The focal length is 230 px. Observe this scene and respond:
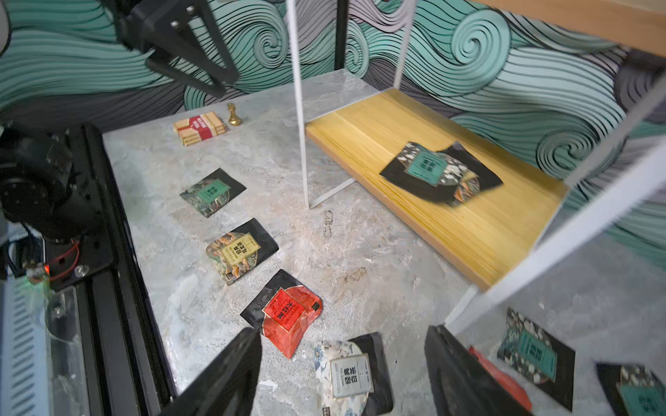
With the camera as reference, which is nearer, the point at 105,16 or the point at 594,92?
the point at 594,92

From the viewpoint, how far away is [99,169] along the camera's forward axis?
45.3 cm

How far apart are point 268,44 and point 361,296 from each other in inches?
27.58

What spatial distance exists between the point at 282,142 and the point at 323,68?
0.448 metres

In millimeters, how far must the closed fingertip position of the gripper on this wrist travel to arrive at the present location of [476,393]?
48

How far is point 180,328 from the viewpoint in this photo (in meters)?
0.305

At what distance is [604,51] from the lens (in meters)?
0.396

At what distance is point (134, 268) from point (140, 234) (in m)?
0.054

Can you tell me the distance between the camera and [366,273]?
1.196 ft

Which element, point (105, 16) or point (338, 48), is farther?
point (338, 48)

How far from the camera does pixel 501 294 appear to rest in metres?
0.184

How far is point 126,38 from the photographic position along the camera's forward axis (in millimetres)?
231

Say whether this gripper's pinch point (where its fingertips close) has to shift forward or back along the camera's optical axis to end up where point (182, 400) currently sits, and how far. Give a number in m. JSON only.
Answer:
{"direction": "back", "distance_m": 0.034}

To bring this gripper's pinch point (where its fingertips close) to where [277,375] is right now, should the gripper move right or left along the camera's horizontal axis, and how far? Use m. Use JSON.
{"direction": "left", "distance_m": 0.075}

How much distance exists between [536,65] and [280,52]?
2.138 ft

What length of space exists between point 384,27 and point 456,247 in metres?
0.698

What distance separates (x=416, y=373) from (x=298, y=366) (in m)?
0.147

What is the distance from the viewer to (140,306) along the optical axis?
31.7cm

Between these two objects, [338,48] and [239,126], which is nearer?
[239,126]

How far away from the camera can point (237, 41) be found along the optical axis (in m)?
0.630

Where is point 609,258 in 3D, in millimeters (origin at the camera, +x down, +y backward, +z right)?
(87, -409, 476)

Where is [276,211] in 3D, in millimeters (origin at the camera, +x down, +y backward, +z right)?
(11, -424, -113)

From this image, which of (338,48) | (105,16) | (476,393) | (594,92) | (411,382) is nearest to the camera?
(476,393)

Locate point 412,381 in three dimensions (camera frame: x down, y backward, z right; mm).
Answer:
(201, -286, 90)

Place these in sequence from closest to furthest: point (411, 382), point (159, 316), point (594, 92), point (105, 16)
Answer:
point (411, 382) → point (159, 316) → point (594, 92) → point (105, 16)

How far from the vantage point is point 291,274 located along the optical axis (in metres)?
0.356

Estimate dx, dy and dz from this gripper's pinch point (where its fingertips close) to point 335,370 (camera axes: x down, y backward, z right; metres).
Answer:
(0.136, -0.189, -0.005)
